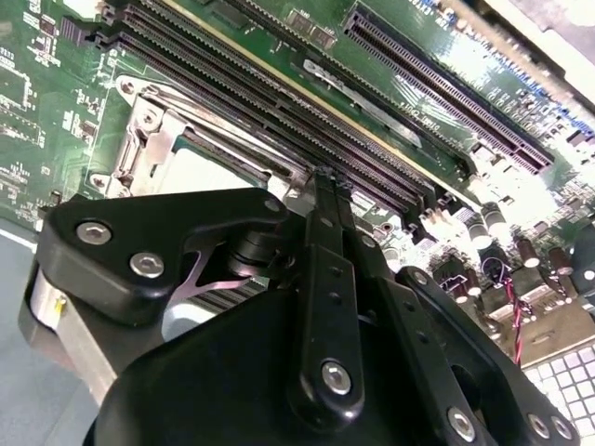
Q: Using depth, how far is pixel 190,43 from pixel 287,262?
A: 0.084 meters
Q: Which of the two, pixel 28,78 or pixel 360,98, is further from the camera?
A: Pixel 28,78
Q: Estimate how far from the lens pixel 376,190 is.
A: 0.155 meters
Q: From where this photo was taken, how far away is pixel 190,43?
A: 0.127 meters
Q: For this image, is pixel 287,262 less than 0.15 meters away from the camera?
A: Yes
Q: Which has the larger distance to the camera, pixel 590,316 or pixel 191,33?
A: Pixel 590,316
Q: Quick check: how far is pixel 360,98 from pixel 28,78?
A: 0.134 meters
